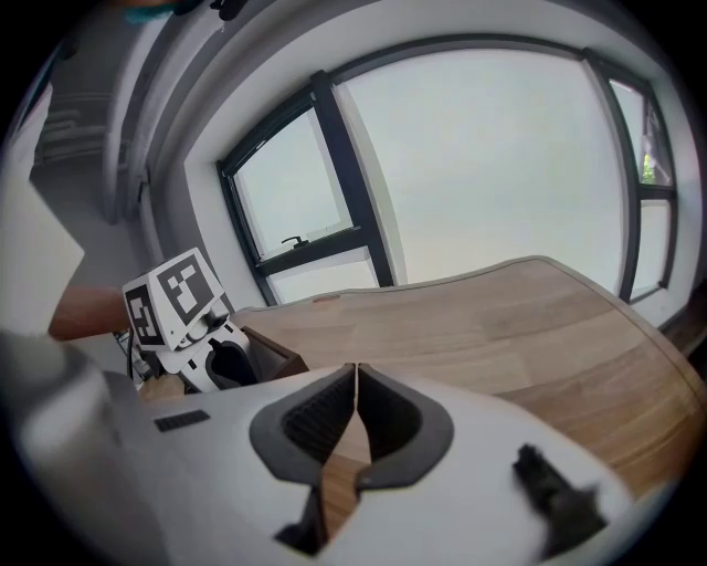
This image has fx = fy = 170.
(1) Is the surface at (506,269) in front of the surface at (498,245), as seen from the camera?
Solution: Yes.
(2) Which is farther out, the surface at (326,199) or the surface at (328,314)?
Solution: The surface at (326,199).
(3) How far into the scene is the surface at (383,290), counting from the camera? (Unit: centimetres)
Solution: 47.9cm.
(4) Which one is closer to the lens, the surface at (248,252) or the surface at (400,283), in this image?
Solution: The surface at (400,283).
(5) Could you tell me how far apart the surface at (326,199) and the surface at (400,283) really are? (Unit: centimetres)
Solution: 61.2cm.
